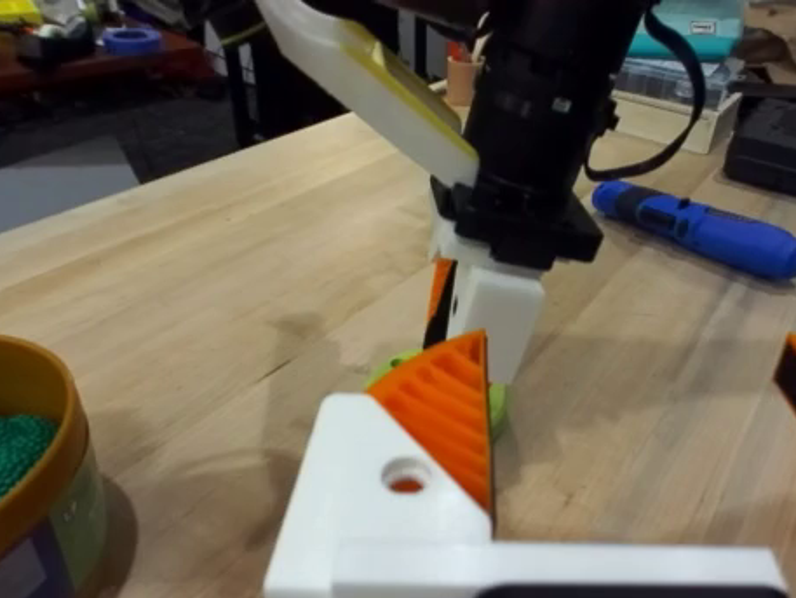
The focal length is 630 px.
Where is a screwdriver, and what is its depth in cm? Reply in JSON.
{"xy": [730, 237], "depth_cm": 56.1}
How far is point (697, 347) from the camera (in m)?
0.479
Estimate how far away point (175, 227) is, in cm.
57.5
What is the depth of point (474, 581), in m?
0.084
